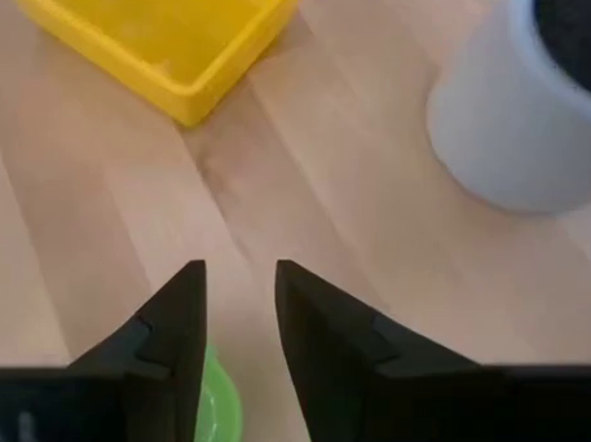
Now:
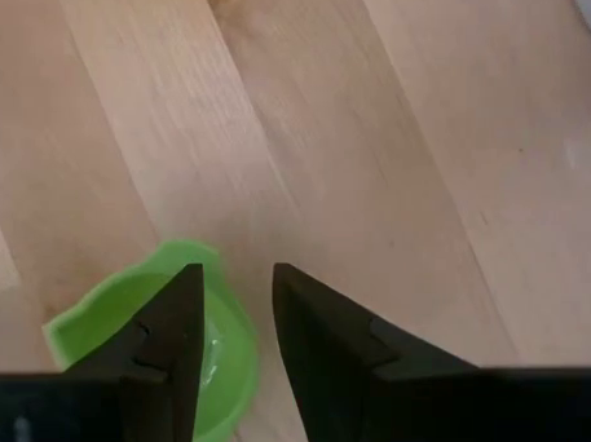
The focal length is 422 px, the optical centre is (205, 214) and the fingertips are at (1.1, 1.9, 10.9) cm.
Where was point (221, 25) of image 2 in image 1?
[209, 186]
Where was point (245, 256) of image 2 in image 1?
[230, 336]
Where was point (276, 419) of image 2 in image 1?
out of view
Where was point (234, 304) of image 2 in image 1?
[224, 374]
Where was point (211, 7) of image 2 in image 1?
[202, 175]
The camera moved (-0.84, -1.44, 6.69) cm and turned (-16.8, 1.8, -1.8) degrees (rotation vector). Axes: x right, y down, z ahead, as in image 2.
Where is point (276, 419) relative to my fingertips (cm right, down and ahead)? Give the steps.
In image 1: out of view, so can't triangulate
Depth by eye ≈ 13.6 cm
Right of the camera = (x - centre x) · depth / focal length = (276 - 205) · 13.6 / 422 = 2.3 cm
Down from the camera = (y - centre y) · depth / focal length = (419 - 214) · 13.6 / 422 = 6.6 cm
Offset = (right, down, depth) - fingertips = (2.3, 6.6, 13.6) - (1.1, 1.9, 10.9) = (1.2, 4.7, 2.7) cm
Is that point where the fingertips would close? no
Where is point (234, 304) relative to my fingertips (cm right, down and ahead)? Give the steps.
In image 1: (224, 374)
Lens distortion: small
With the camera's turn undone = (224, 374) rotated by (16.8, -1.8, 1.8) degrees = (207, 243)
Shift in y = 243 - 304 = -61 px
Pixels from centre = 243 - 214 = 29 px
Depth = (focal length · move down - pixels from centre · move ahead) / shift = (422 · (-1.44) - 29 · 6.69) / (-61) = (-607.68 - 194.01) / (-61) = -801.69 / (-61) = 13.1 cm
Right of the camera = (x - centre x) · depth / focal length = (234 - 205) · 13.1 / 422 = 0.9 cm
Down from the camera = (y - centre y) · depth / focal length = (304 - 214) · 13.1 / 422 = 2.8 cm
Offset = (right, down, depth) - fingertips = (0.9, 2.8, 13.1) - (1.1, 1.9, 10.9) = (-0.2, 0.9, 2.2) cm
Is that point where the fingertips would close? no
